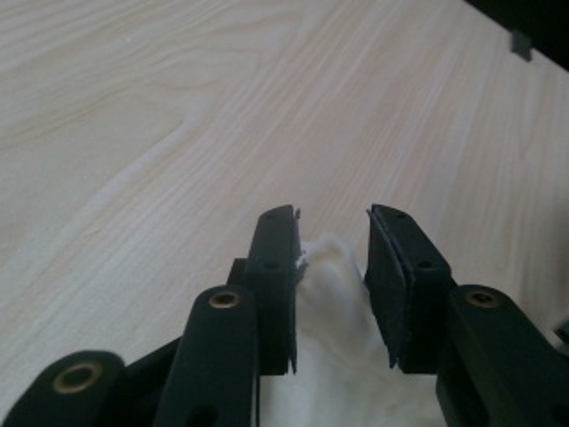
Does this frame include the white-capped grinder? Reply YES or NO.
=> NO
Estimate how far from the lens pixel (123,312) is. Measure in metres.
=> 0.117 m
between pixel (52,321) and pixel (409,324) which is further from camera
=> Pixel (52,321)
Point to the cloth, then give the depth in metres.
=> (331,294), 0.130 m
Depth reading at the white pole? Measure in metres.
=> Not in the image
